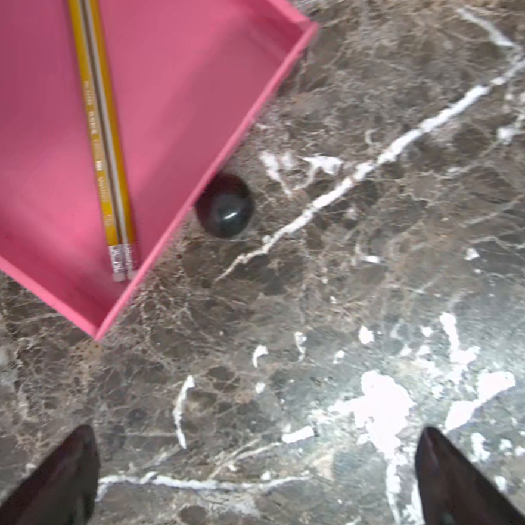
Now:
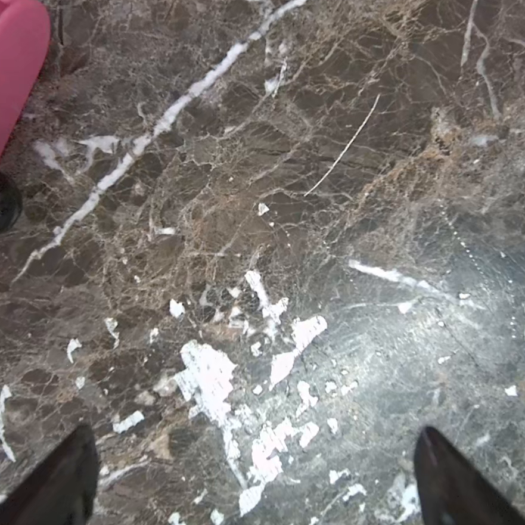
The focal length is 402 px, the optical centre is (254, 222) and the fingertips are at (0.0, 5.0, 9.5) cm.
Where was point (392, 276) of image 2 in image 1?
out of view
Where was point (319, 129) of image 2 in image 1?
out of view
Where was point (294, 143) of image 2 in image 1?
[517, 194]
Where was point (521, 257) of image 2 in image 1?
out of view
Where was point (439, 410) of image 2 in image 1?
out of view
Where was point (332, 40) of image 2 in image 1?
out of view
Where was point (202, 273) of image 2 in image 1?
[398, 307]
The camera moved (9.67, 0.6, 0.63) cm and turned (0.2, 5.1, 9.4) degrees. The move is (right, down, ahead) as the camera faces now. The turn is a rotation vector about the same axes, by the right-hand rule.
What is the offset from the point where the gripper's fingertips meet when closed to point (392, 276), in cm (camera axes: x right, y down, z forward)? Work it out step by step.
Match in image 1: out of view, so can't triangulate
Depth by eye ≈ 23.3 cm
Right of the camera ≈ 8.0 cm
Down from the camera ≈ 2.9 cm
Offset = (right, down, depth) − fingertips = (8.0, 2.9, 23.3) − (0.0, 5.0, 9.5) = (8.0, -2.1, 13.8) cm
Between the fingers? no
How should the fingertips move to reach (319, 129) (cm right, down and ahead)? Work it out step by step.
Match in image 1: out of view, so can't triangulate
Depth by eye ≈ 22.3 cm
Right of the camera ≈ 3.6 cm
Down from the camera ≈ -4.9 cm
Offset = (right, down, depth) − fingertips = (3.6, -4.9, 22.3) − (0.0, 5.0, 9.5) = (3.6, -9.9, 12.8) cm
Between the fingers? no
